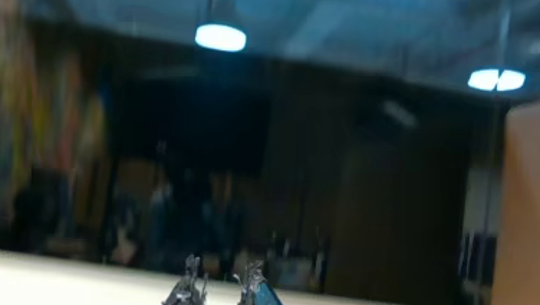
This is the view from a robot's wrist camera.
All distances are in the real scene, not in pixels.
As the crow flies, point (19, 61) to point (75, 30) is 0.13 metres.
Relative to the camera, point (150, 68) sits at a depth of 0.93 metres.
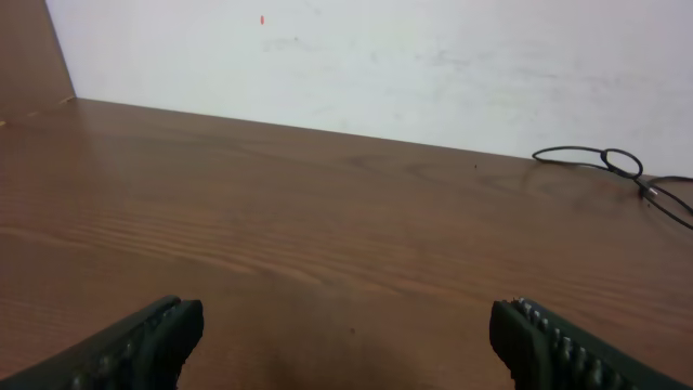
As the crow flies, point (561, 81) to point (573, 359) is 0.60 metres.
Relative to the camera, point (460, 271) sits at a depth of 0.35 metres.
